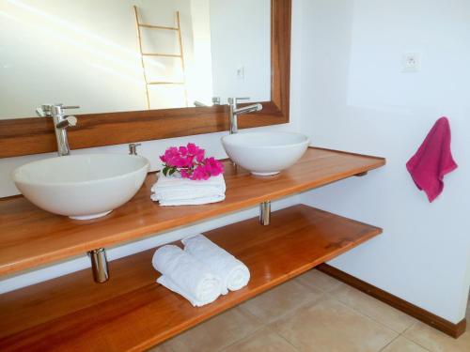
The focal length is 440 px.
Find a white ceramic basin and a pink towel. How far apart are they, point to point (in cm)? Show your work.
White ceramic basin: pixel (82, 183), depth ≈ 117.6 cm
Pink towel: pixel (432, 160), depth ≈ 176.0 cm
Gap across the image ≈ 119.3 cm
Depth gap = 176.0 - 117.6 = 58.4 cm
Distance = sqrt(gap across the image^2 + depth gap^2) = sqrt(119.3^2 + 58.4^2) = 132.8 cm
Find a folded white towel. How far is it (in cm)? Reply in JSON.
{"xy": [188, 191], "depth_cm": 142.7}
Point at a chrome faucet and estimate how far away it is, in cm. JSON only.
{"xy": [59, 124], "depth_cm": 145.1}
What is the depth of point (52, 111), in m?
1.487
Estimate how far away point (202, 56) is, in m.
1.861
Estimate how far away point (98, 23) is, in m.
1.604
